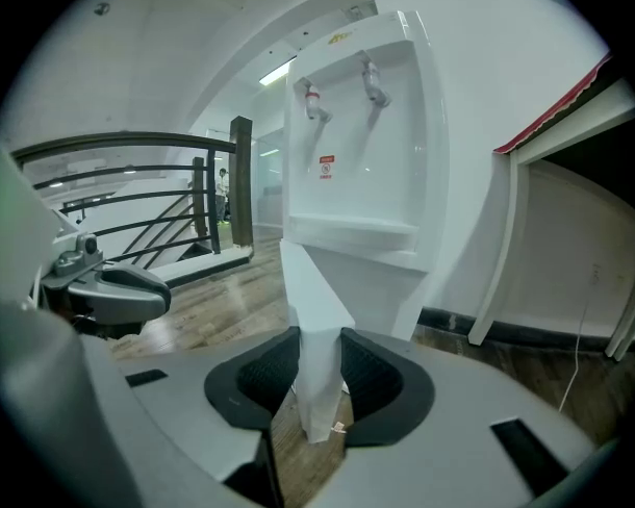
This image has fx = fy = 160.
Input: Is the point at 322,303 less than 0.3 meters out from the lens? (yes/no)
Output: Yes.
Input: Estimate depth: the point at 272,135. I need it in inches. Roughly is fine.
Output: 120 inches.
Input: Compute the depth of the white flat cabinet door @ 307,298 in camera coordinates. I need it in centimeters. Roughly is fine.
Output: 13 centimeters.
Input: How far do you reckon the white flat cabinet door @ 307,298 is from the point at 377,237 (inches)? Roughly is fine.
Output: 5 inches.
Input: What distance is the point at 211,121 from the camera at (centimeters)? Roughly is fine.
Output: 246 centimeters.
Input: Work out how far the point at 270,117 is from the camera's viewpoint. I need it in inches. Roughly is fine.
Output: 114 inches.
